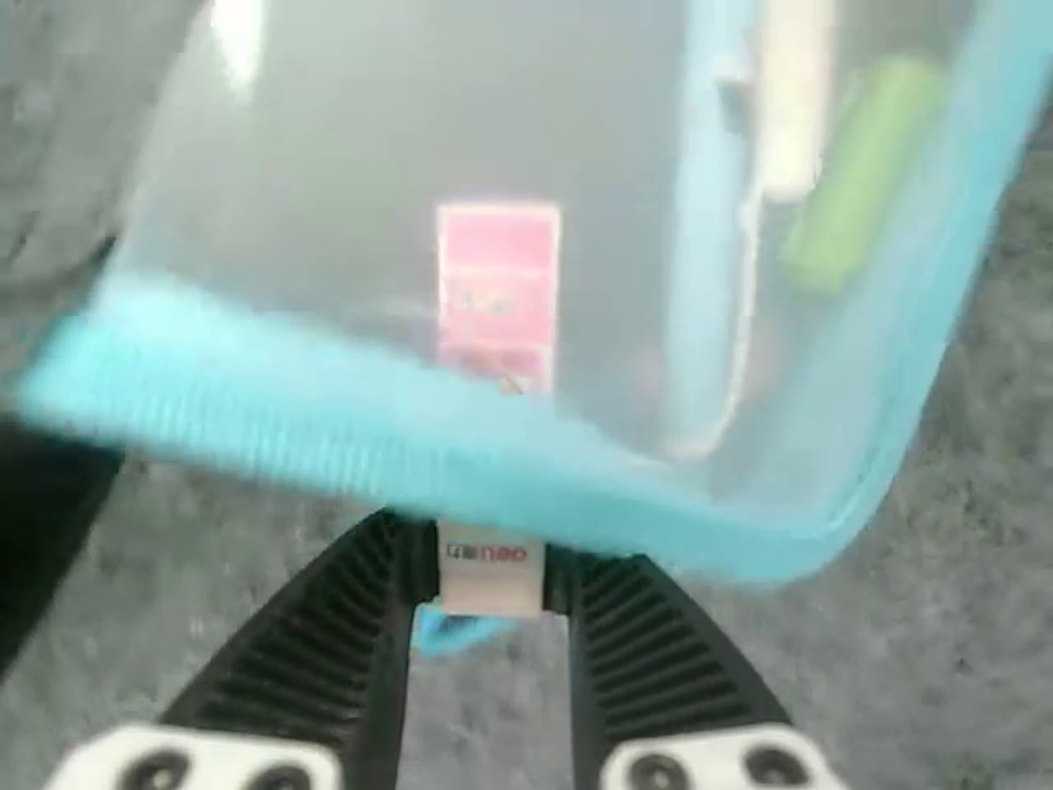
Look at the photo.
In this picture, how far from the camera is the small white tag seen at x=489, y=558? 12.1 centimeters
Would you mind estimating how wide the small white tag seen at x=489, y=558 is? 1.7 centimeters
